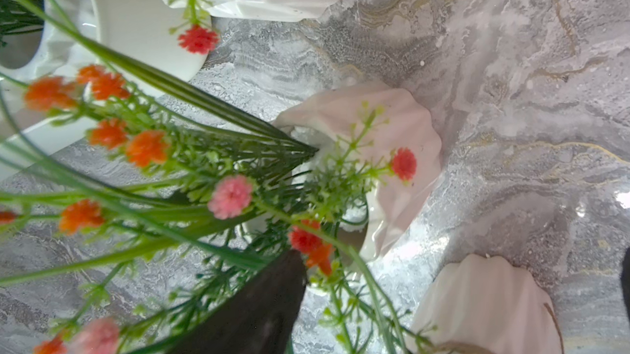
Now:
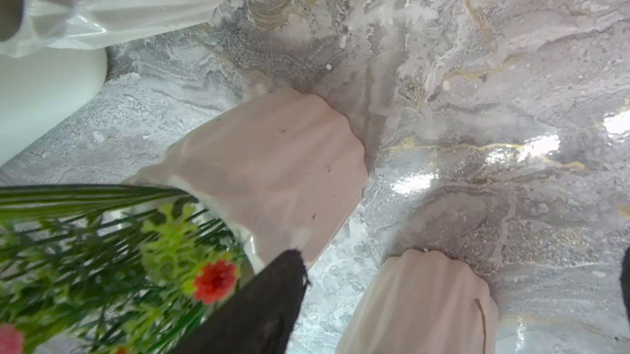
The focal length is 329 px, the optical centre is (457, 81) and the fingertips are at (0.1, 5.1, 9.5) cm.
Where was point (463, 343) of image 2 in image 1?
[541, 339]
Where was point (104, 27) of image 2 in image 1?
out of view
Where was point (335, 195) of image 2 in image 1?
[414, 184]
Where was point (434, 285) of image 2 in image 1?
[504, 284]
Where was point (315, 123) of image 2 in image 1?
[409, 108]
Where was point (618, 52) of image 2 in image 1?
out of view
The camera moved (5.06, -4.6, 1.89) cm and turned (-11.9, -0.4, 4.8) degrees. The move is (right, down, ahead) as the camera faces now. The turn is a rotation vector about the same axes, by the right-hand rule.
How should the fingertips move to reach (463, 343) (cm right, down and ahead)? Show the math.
Same point in image 1: (541, 339)
Lens distortion: small
Without the rotation = (541, 339) rotated by (11.9, 0.4, -4.8) degrees = (549, 237)
Parallax in y = 237 - 343 = -106 px
Pixels from centre = 237 - 81 = 156 px
Depth = (focal length · move down - pixels from centre · move ahead) / parallax = (329 · (-4.6) - 156 · 1.89) / (-106) = (-1513.4 - 294.84) / (-106) = -1808.24 / (-106) = 17.1 cm
Right of the camera ≈ 0.3 cm
Down from the camera ≈ 12.7 cm
From the fingertips = (right, down, depth) - fingertips = (0.3, 12.7, 17.1) - (0.1, 5.1, 9.5) = (0.2, 7.6, 7.6) cm
Is that point where the fingertips would close? no
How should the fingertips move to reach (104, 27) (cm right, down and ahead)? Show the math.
Same point in image 1: out of view, so can't triangulate
Depth by eye ≈ 14.6 cm
Right of the camera ≈ -15.7 cm
Down from the camera ≈ -2.2 cm
From the fingertips = (right, down, depth) - fingertips = (-15.7, -2.2, 14.6) - (0.1, 5.1, 9.5) = (-15.8, -7.3, 5.1) cm
Is that point where the fingertips would close? no
